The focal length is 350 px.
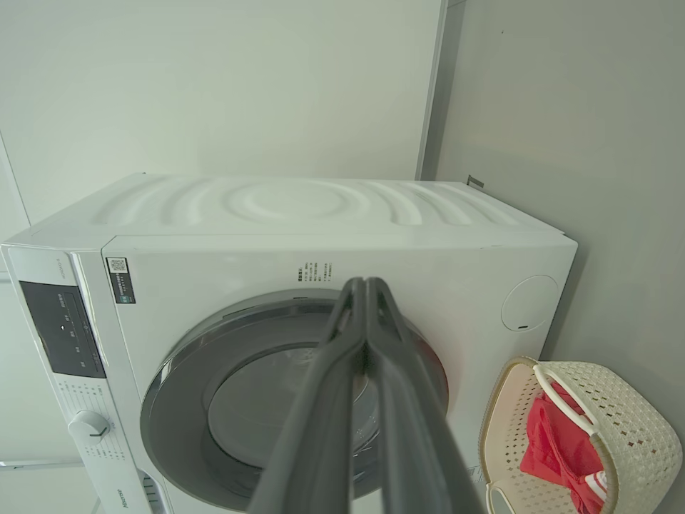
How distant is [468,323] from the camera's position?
1.620 feet

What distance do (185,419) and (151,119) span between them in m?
0.719

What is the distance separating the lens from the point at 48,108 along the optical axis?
0.844 m

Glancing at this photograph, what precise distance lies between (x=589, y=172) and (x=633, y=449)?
380 millimetres

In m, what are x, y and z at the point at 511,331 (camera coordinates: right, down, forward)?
(0.251, 0.110, 0.505)

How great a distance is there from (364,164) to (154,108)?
52.7 cm

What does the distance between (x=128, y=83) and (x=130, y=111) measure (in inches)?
2.36

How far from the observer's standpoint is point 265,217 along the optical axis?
1.789 feet

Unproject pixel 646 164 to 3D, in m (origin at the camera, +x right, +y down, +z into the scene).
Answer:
(0.378, -0.116, 0.426)

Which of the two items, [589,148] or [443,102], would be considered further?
[443,102]

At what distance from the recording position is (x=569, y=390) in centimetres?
40.4

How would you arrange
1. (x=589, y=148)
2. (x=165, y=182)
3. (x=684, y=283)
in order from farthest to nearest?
(x=165, y=182)
(x=589, y=148)
(x=684, y=283)

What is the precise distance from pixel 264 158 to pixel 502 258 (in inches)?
26.79

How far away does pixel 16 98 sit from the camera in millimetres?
833

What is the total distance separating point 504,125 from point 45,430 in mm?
1664

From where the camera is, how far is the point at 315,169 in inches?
38.02

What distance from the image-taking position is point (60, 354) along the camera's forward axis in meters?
0.513

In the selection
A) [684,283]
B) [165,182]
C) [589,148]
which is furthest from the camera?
[165,182]

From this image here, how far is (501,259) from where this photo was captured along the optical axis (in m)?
0.466

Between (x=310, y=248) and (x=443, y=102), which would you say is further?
(x=443, y=102)

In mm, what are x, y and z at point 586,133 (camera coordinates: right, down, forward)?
(369, -187, 529)

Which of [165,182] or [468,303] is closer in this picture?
[468,303]

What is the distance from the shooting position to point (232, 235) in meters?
0.483
